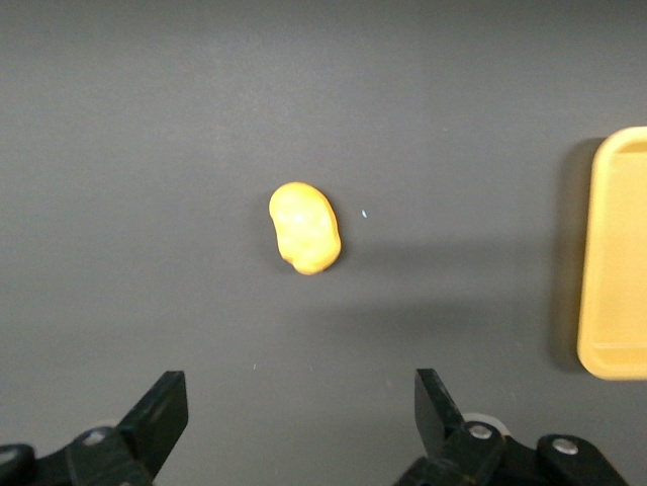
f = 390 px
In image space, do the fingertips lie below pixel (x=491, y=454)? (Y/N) N.
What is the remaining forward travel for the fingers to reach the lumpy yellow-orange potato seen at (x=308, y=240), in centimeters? 21.8 cm more.
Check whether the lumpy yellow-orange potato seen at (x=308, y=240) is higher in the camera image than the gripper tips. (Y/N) Y.
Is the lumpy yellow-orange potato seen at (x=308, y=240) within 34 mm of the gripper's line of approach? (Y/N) N
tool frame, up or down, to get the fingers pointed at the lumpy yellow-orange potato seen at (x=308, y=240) Move up.
